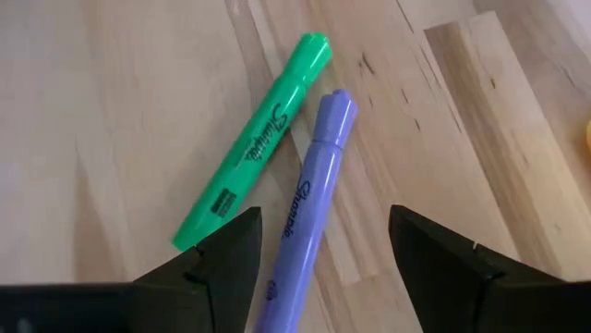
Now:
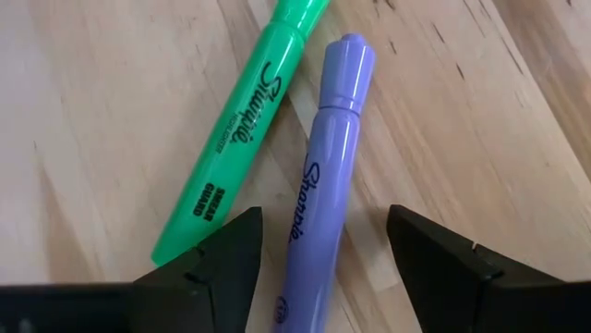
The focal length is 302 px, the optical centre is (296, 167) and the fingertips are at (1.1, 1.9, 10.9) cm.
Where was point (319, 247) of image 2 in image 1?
[304, 244]
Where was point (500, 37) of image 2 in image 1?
[447, 104]
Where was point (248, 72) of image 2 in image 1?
[263, 109]
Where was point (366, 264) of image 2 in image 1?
[337, 262]
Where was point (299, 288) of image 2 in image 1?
[286, 276]
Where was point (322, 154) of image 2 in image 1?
[312, 175]
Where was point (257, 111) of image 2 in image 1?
[266, 138]
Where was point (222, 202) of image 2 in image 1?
[233, 204]
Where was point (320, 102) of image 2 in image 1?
[314, 137]
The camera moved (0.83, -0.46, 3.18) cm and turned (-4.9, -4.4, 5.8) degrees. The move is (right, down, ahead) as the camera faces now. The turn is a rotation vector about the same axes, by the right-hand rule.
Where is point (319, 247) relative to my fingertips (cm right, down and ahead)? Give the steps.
Same point in image 1: (304, 244)
Lens distortion: small
Without the rotation = (304, 244) rotated by (4.9, 4.4, -5.8) degrees = (333, 215)
Shift in y = 215 − 247 = -32 px
Pixels from centre = 215 − 167 = 48 px
Depth = (focal length × move down − pixels from centre × move ahead) / shift = (302 × (-0.46) − 48 × 3.18) / (-32) = (-138.92 − 152.64) / (-32) = -291.56 / (-32) = 9.1 cm
Right of the camera = (x − centre x) × depth / focal length = (319 − 296) × 9.1 / 302 = 0.7 cm
Down from the camera = (y − centre y) × depth / focal length = (247 − 167) × 9.1 / 302 = 2.4 cm
Offset = (right, down, depth) − fingertips = (0.7, 2.4, 9.1) − (1.1, 1.9, 10.9) = (-0.4, 0.5, -1.8) cm
If I closed now, would that point be between the fingertips? yes
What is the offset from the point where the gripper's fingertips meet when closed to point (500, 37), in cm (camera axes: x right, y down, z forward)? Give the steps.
Same point in image 1: (447, 104)
Lens distortion: small
Without the rotation = (447, 104) rotated by (4.9, 4.4, -5.8) degrees = (472, 56)
Shift in x = 472 − 500 = -28 px
Pixels from centre = 472 − 296 = 176 px
Depth = (focal length × move right − pixels from centre × move ahead) / shift = (302 × 0.83 − 176 × 3.18) / (-28) = (250.66 − 559.68) / (-28) = -309.02 / (-28) = 11.0 cm
Right of the camera = (x − centre x) × depth / focal length = (500 − 296) × 11.0 / 302 = 7.4 cm
Down from the camera = (y − centre y) × depth / focal length = (37 − 167) × 11.0 / 302 = -4.7 cm
Offset = (right, down, depth) − fingertips = (7.4, -4.7, 11.0) − (1.1, 1.9, 10.9) = (6.3, -6.6, 0.1) cm
If I closed now, would that point be between the fingertips? no
